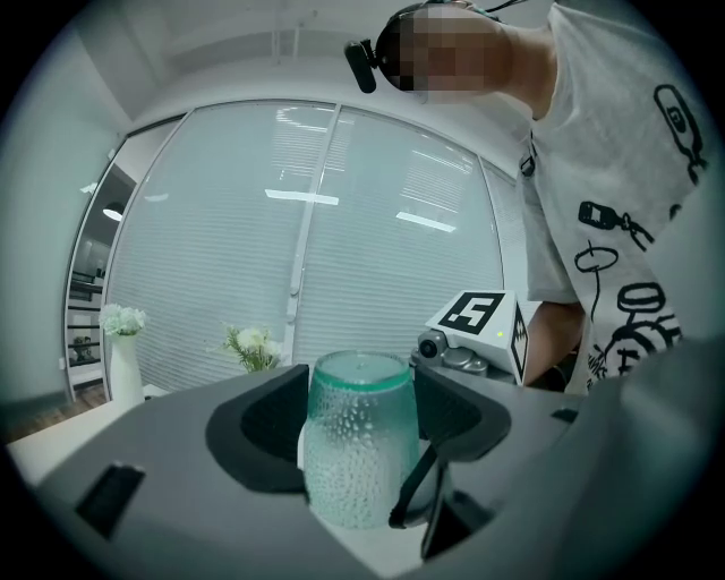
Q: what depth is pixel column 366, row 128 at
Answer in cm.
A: 81.3 centimeters
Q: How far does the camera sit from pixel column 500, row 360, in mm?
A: 104 millimeters
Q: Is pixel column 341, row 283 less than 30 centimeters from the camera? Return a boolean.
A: False
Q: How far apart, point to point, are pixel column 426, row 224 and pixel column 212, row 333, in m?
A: 1.025 meters
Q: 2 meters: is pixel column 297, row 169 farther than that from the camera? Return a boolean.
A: False
